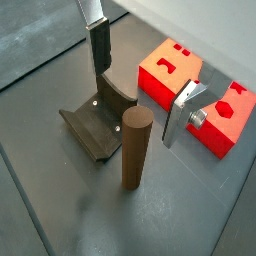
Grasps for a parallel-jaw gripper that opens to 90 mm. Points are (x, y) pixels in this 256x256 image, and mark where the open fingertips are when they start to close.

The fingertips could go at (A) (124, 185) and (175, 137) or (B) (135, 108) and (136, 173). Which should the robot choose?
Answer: B

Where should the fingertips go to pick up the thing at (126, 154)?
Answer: [[109, 159], [159, 117]]

